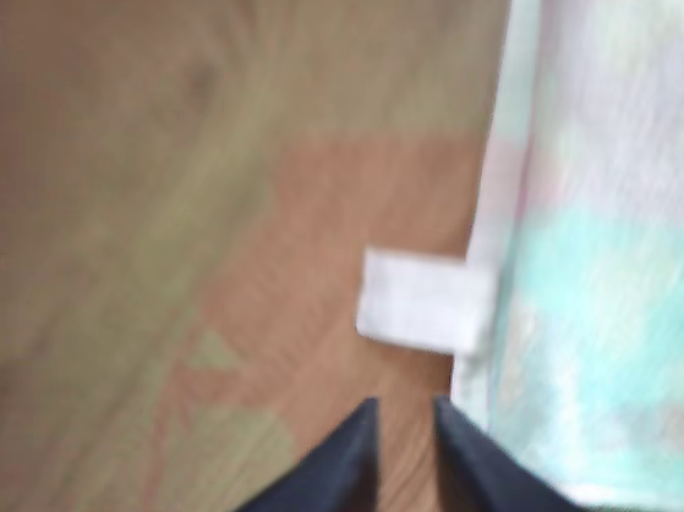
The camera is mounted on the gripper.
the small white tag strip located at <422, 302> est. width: 33 mm
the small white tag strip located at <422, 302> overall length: 48 mm
